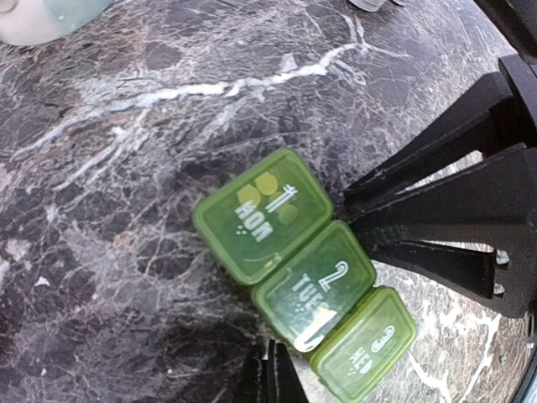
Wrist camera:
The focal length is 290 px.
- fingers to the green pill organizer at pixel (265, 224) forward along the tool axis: 1.2 cm.
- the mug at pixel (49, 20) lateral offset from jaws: 9.0 cm to the left.
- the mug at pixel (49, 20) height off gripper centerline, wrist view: 12.3 cm up.
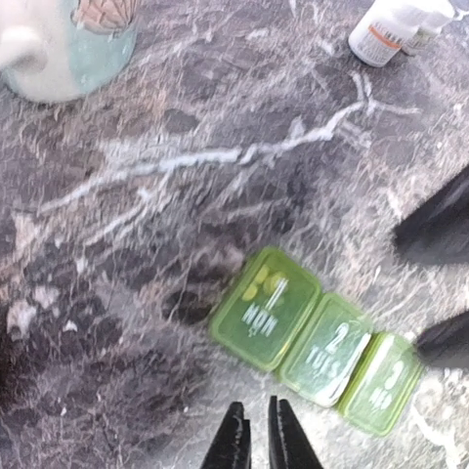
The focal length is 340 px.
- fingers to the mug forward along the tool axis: 5.6 cm.
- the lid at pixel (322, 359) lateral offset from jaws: 2.3 cm to the right.
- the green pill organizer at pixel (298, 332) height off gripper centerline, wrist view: 0.8 cm up.
